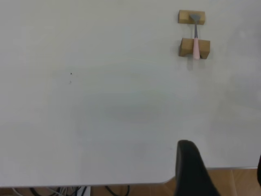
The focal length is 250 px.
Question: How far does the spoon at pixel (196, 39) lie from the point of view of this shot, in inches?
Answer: 20.5in

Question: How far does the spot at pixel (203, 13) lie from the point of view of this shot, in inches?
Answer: 22.5in

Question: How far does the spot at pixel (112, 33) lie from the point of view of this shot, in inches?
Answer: 22.4in

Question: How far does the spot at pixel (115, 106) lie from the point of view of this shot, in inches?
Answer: 19.2in

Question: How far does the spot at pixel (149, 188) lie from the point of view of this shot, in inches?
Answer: 54.1in

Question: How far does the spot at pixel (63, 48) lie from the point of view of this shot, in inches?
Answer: 21.7in

